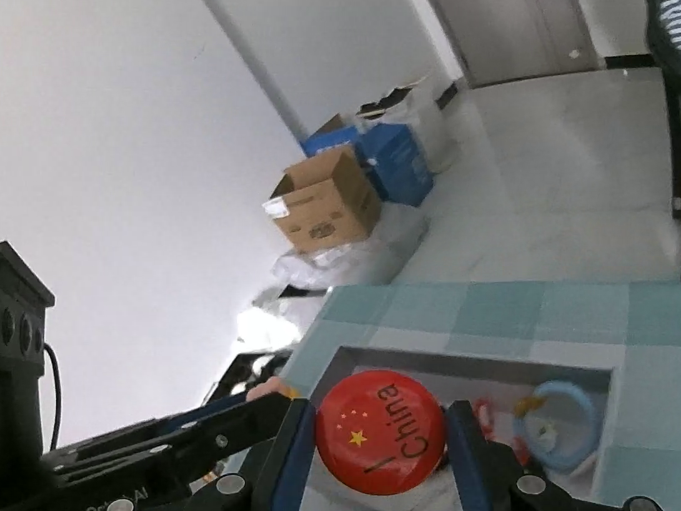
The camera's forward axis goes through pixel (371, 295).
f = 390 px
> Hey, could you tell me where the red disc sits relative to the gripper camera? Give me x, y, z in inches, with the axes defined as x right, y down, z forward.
(0.0, 1.5, 4.7)
